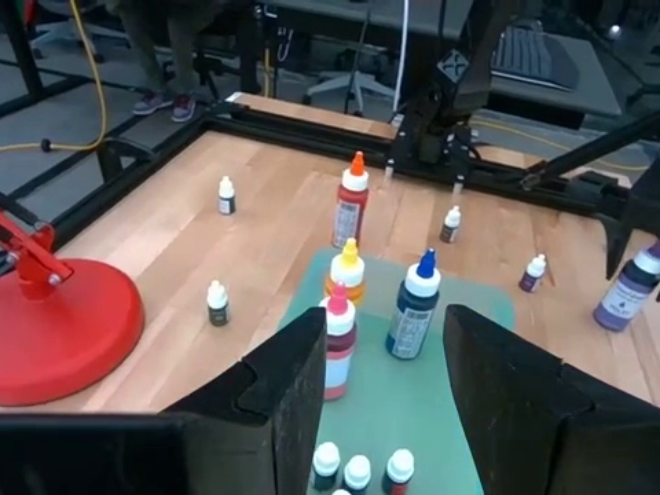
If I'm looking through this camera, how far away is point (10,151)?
About 92.2in

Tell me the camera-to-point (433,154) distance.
About 26.2in

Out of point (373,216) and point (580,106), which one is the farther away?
Point (580,106)

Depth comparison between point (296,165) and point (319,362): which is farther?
Point (296,165)

